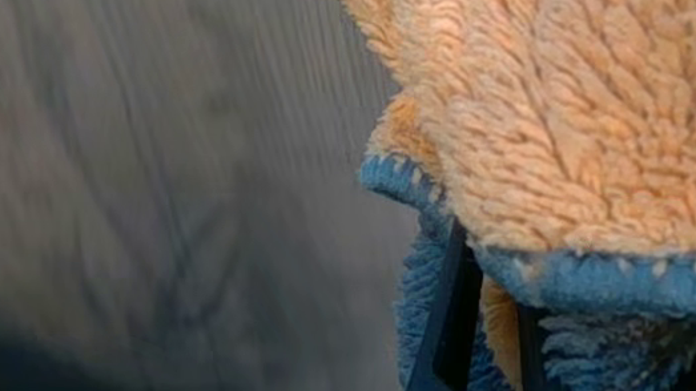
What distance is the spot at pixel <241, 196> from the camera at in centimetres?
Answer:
46.9 cm
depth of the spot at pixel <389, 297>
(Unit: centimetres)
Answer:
49.9 cm
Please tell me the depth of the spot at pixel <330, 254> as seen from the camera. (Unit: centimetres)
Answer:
48.6 cm
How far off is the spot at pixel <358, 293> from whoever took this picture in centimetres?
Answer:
50.1 cm
